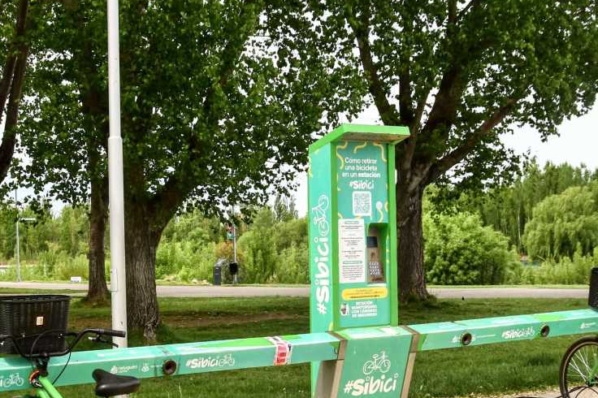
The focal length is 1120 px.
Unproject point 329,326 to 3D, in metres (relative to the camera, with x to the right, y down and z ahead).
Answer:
(0.20, 0.86, 7.43)

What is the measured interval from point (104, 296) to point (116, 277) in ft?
63.9

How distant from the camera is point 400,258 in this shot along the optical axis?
2709 cm

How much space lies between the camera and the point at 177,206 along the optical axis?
62.3 feet

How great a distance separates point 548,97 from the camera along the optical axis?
21.9 metres

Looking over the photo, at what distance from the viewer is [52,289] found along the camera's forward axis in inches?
1841

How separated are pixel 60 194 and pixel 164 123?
10.0ft

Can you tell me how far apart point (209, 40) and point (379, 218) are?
394 inches

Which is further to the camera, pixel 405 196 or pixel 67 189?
pixel 405 196

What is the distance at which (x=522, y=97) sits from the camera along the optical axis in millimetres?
22557

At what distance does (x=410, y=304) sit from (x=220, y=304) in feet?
23.9

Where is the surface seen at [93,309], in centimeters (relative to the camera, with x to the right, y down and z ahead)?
(-510, 275, 2754)

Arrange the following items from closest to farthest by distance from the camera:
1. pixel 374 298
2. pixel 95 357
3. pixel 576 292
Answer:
pixel 95 357 → pixel 374 298 → pixel 576 292

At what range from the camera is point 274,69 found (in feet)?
62.1

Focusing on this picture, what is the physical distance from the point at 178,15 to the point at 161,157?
213 cm

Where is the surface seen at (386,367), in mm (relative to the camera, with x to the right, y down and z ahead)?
(583, 1127, 7416)

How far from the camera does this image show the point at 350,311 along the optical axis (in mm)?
7533

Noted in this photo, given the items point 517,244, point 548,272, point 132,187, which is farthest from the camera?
point 517,244

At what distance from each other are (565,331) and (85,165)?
10.8m

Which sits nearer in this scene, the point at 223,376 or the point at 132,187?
the point at 223,376

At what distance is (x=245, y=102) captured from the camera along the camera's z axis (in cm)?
1748

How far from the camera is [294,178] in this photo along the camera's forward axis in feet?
70.3

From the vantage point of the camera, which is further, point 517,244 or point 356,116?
point 517,244
